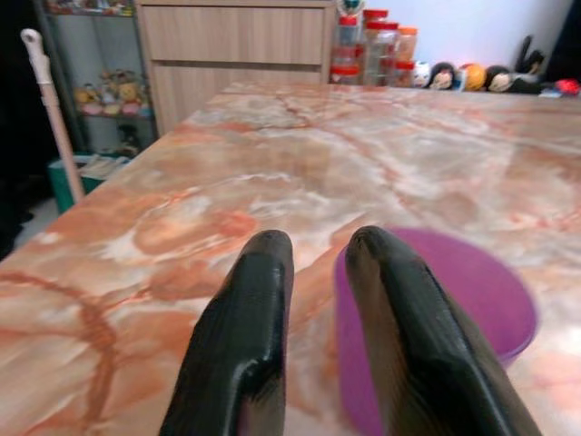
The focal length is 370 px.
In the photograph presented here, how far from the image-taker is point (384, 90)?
84.8 cm

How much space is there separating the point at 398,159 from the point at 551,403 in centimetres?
33.4

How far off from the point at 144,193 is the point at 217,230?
0.358 ft

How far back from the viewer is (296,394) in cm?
19.5

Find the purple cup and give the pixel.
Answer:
(472, 310)

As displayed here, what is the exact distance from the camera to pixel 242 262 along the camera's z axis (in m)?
0.083

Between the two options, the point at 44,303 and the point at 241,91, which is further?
the point at 241,91

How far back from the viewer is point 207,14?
1113 millimetres

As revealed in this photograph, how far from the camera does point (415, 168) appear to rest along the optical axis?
1.483 feet

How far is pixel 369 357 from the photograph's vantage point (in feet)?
0.278

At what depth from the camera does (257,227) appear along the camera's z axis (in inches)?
12.97

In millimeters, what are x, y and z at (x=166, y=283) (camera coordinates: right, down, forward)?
(-92, 47, 267)

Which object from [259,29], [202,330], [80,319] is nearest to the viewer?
[202,330]

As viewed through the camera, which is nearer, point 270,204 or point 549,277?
point 549,277

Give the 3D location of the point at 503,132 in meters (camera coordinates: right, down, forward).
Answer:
(0.339, -0.141, 0.598)

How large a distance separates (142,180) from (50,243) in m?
0.126

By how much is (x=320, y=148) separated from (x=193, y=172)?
17.4 cm

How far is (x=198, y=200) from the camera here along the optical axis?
37.2 cm
